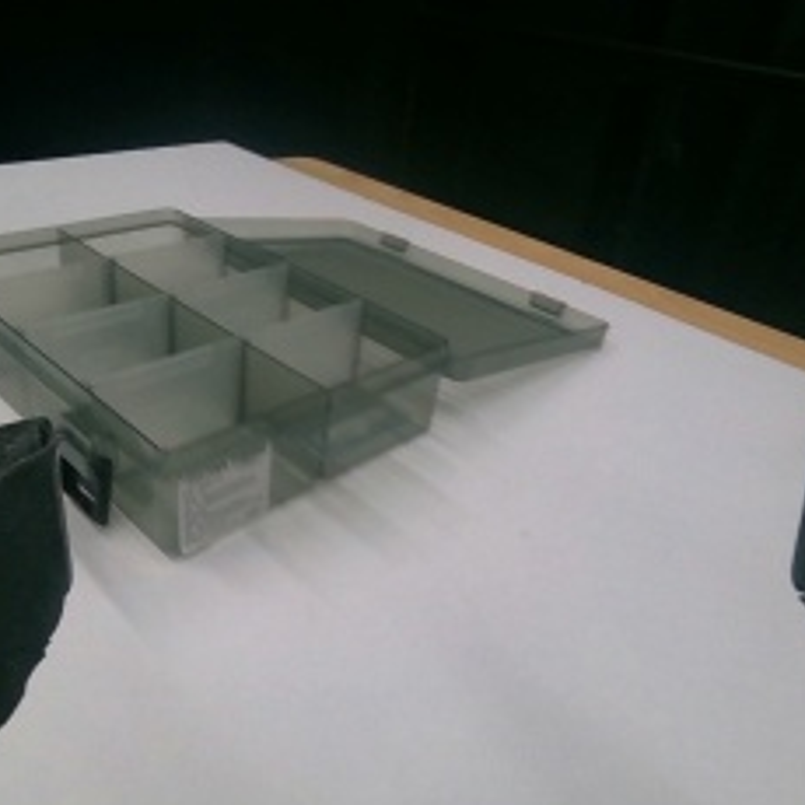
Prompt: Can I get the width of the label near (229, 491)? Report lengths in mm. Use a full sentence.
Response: The breadth of the label near (229, 491) is about 33 mm.

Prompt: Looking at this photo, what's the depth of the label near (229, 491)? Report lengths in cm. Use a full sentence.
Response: The label near (229, 491) is at a depth of 23.7 cm.

